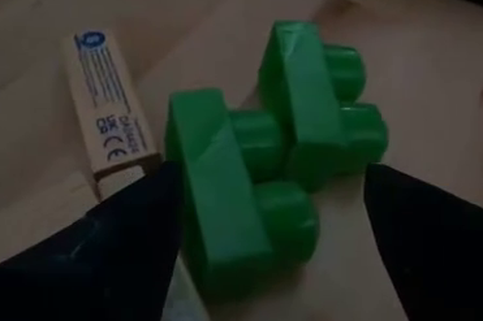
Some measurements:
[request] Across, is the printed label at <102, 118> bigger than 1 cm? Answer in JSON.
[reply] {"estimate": true}
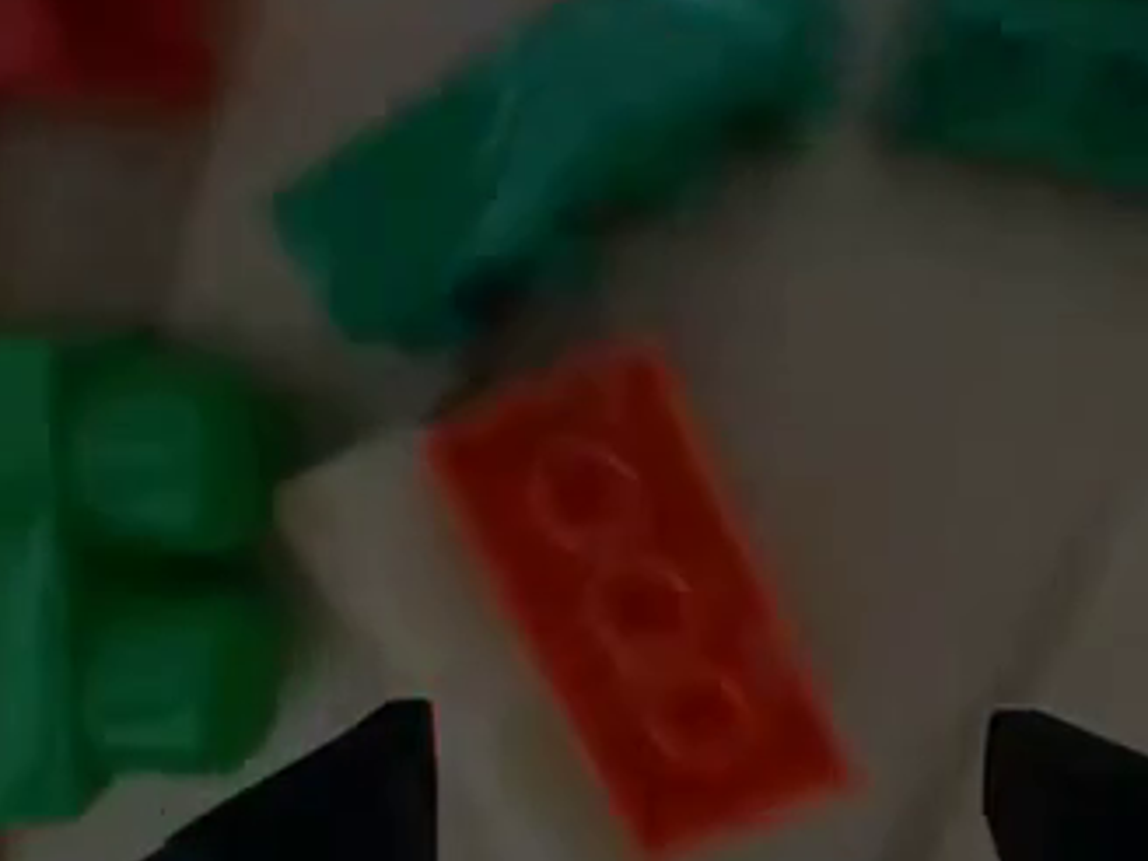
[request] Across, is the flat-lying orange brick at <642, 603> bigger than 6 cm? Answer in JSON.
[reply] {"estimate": false}
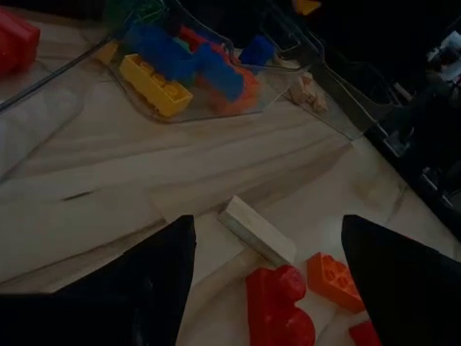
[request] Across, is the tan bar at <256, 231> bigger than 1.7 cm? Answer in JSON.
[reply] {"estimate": true}
